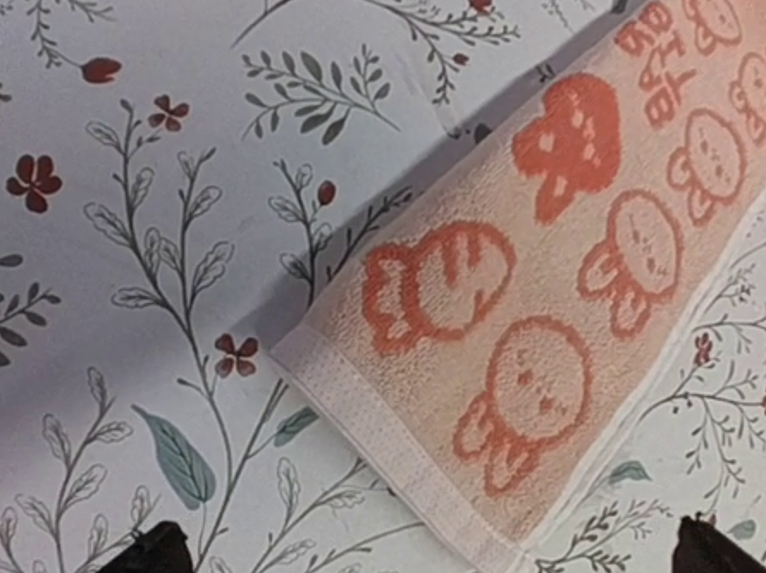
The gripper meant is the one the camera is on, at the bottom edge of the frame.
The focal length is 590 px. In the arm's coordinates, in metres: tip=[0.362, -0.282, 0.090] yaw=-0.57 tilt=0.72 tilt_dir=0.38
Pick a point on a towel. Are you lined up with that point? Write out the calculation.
Towel: at (482, 350)
Spot straight below the gripper: (303, 463)
Offset right in the picture ≈ 0.058 m
Offset up in the picture ≈ 0.035 m
Picture right, in the arm's axes = (cos(yaw), sin(yaw)) = (cos(-0.57), sin(-0.57)) = (0.842, -0.540)
Picture up, in the arm's axes = (-sin(yaw), cos(yaw)) = (0.540, 0.842)
Move = offset right · picture right + offset up · picture up = 0.058 · (0.842, -0.540) + 0.035 · (0.540, 0.842) = (0.068, -0.002) m
Target = tip + move = (0.362, -0.282) + (0.068, -0.002) = (0.430, -0.284) m
Length of the move = √(0.068² + (-0.002)²) = 0.068 m
Lined up (within 0.02 m)? 0.068 ≥ 0.02, so no
